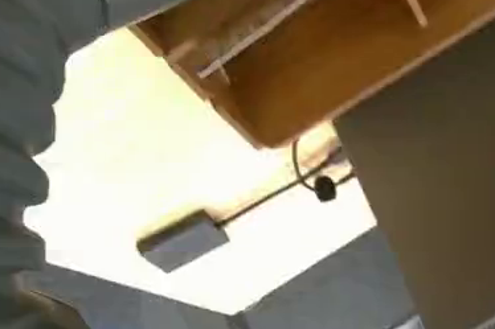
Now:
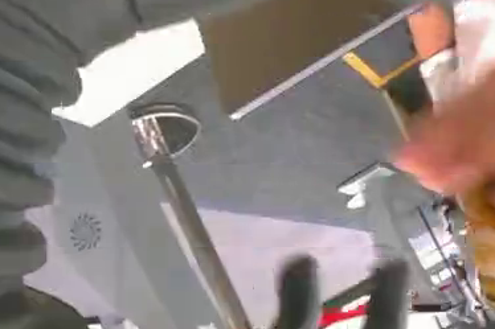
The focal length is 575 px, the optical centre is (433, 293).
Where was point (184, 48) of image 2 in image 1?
[320, 250]
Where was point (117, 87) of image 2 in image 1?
[261, 285]
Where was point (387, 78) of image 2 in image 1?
hidden
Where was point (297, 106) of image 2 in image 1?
[355, 260]
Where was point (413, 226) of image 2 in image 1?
out of view
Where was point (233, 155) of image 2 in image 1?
[294, 306]
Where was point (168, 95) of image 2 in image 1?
hidden
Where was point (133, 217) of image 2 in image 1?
out of view
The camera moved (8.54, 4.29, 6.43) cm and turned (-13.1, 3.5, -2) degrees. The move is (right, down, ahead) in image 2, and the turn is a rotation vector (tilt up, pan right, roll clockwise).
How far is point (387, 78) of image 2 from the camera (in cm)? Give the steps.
Match in image 1: hidden, so can't triangulate
Estimated depth ≈ 262.9 cm
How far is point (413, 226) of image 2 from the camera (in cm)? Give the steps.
Match in image 1: out of view, so can't triangulate
Estimated depth ≈ 437.6 cm
